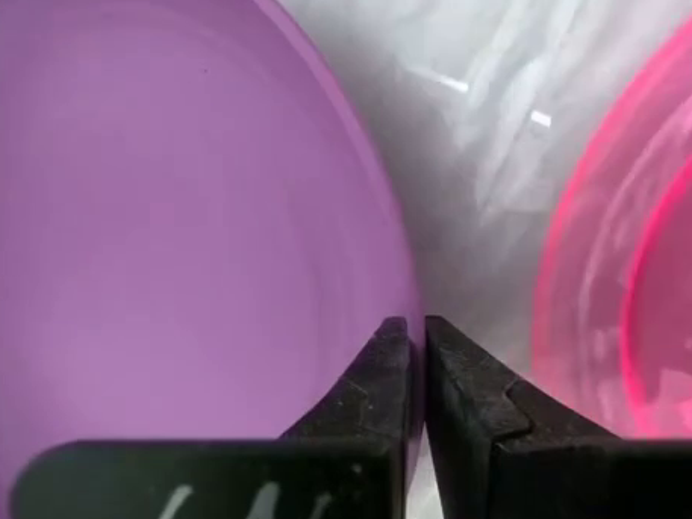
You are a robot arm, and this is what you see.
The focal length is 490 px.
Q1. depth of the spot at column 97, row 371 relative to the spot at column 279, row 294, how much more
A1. roughly 33 millimetres

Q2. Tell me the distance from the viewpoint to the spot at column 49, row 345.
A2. roughly 173 millimetres

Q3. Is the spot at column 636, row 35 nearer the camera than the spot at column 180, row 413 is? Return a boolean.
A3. true

